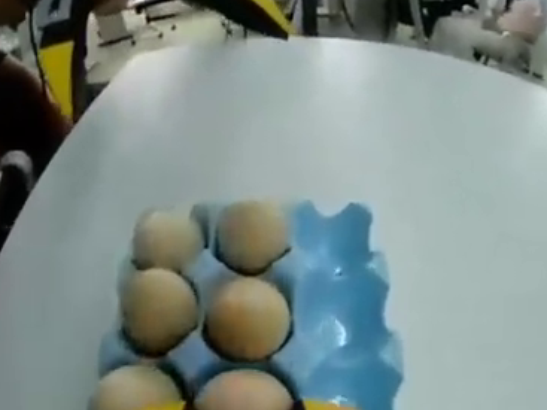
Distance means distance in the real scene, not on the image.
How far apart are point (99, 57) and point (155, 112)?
370.9 cm

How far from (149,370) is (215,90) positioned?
328mm

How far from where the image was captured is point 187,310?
131 mm

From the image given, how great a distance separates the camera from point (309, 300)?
149 mm

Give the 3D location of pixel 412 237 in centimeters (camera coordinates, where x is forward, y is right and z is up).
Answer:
(20.7, 9.8, -2.0)

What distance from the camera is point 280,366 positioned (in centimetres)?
11.8

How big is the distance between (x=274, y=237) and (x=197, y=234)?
44 mm

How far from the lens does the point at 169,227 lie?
0.159 m

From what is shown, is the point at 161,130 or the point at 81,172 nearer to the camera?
the point at 81,172

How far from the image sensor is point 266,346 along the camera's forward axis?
11.8cm

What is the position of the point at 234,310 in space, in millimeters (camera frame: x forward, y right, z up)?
(124, -16, -44)

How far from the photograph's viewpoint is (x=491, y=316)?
0.163m

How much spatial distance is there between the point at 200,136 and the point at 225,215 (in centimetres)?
15.1

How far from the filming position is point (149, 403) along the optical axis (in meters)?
0.098

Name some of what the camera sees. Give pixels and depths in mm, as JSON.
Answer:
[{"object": "blue egg tray", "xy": [346, 322], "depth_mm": 149}, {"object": "held egg", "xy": [127, 400], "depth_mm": 95}]

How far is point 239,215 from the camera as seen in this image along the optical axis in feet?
0.533

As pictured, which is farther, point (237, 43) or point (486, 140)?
point (237, 43)
